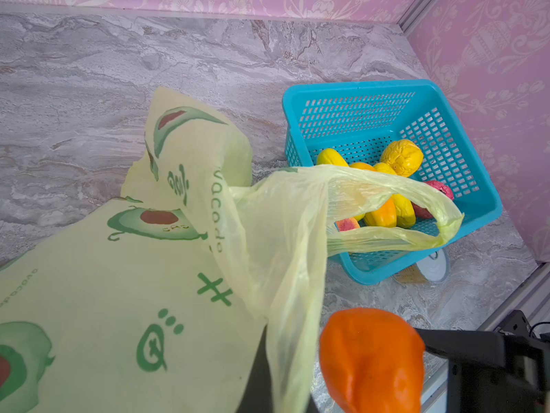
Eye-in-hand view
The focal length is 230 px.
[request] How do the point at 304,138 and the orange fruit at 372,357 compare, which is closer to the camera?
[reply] The orange fruit at 372,357.
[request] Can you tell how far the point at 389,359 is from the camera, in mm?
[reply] 148 millimetres.
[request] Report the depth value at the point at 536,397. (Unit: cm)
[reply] 14.2 centimetres.
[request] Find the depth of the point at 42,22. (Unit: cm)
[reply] 34.1 centimetres.
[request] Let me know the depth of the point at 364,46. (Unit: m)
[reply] 0.586 metres.
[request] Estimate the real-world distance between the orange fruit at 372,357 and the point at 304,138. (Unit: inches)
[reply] 13.1 inches.
